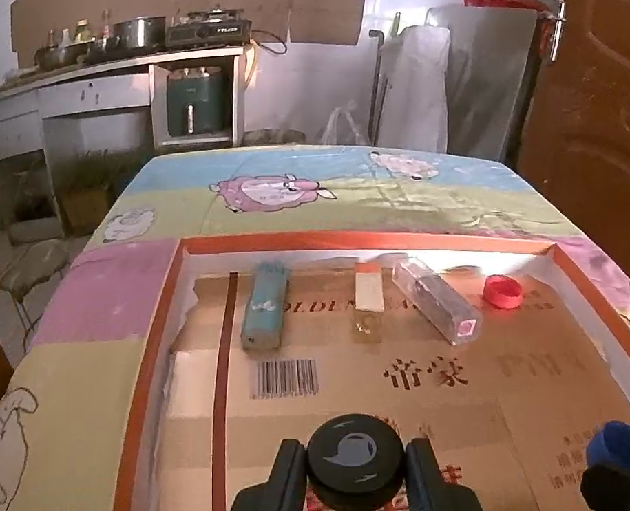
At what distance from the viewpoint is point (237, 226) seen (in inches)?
14.89

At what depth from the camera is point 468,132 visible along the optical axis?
153.3 centimetres

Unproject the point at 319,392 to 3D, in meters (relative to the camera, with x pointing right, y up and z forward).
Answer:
(0.002, -0.070, 0.208)

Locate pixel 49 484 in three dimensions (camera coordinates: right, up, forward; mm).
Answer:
(-135, -102, 155)

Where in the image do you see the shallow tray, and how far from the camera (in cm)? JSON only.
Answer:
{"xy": [149, 373], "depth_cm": 19.5}

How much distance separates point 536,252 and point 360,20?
1.901 m

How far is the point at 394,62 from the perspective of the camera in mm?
1387

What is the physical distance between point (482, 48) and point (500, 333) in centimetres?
152.5

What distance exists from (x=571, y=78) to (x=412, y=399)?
0.970 m

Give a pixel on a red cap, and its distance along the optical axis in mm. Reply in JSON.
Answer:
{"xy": [502, 294], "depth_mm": 278}

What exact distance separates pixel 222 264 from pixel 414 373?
0.515ft

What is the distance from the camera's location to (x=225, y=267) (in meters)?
0.302

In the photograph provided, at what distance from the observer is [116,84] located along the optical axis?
1.400 meters

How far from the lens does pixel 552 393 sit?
0.211 meters

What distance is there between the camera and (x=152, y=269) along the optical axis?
314mm

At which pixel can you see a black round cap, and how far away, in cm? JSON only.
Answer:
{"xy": [356, 463], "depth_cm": 10.6}

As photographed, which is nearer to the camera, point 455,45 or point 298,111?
point 455,45

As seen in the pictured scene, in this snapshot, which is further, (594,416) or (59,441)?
(594,416)

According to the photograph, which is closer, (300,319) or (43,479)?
(43,479)

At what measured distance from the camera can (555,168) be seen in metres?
0.904
